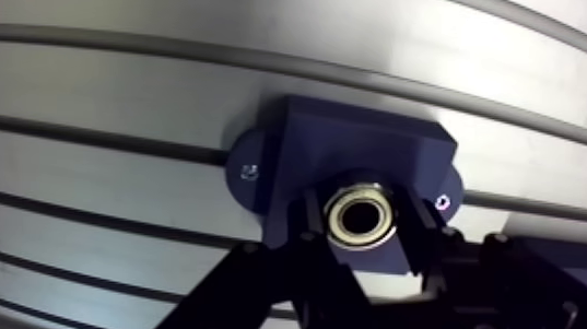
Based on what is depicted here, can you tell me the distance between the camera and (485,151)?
201mm

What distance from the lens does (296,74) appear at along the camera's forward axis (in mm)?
184

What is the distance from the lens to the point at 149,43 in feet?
0.581

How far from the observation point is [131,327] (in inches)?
9.96

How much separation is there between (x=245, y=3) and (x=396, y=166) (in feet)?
0.310

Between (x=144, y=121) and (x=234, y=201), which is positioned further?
(x=234, y=201)

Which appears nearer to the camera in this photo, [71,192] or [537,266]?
[537,266]

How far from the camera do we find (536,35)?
0.174 m

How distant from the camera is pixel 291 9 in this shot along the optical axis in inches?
6.63

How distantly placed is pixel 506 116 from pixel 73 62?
0.217 metres

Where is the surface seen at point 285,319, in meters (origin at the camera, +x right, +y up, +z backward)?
(-0.005, -0.097, -0.251)

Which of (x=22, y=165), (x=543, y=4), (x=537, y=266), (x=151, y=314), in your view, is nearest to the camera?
(x=537, y=266)

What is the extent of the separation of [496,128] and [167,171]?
16.7 centimetres

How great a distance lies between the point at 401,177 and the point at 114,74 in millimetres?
138

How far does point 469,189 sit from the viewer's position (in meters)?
0.211

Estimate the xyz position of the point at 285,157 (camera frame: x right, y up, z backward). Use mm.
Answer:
(-3, 3, -173)

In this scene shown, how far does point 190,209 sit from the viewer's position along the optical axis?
0.212 m
